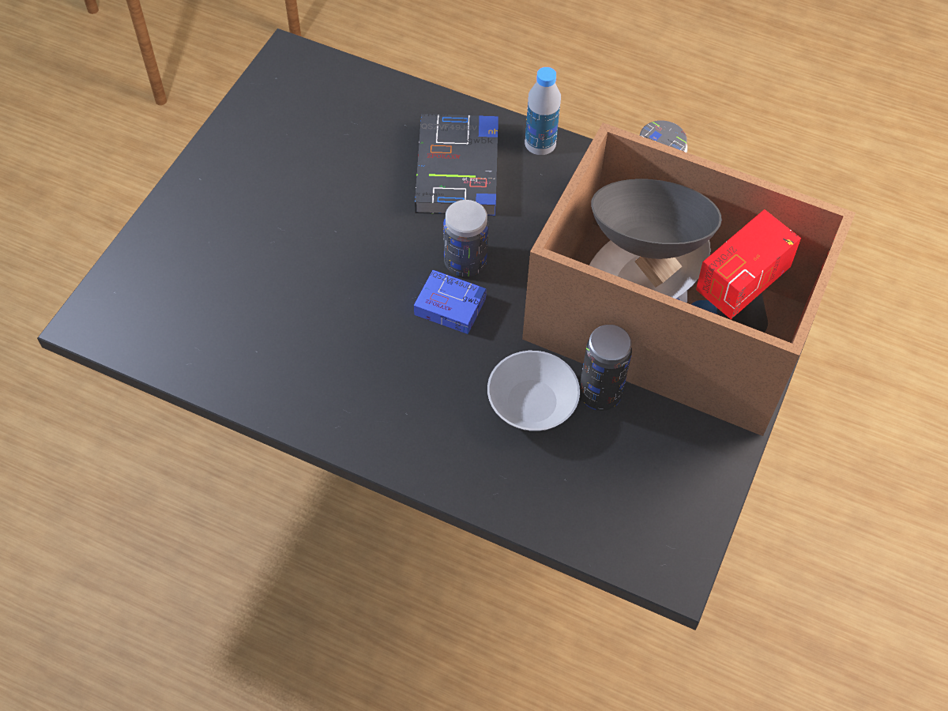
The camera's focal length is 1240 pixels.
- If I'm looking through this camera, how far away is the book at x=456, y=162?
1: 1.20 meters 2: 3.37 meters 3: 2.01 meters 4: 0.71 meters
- 3
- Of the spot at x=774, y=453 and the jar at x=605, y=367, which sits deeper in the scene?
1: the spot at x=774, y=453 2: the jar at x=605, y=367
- 1
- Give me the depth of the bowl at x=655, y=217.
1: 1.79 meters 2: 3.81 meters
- 1
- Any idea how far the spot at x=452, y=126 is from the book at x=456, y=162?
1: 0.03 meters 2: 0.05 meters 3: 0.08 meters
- 3
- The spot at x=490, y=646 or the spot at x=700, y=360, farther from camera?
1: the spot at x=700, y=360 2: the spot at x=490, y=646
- 2
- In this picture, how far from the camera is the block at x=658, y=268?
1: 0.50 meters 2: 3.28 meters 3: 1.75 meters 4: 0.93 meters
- 3
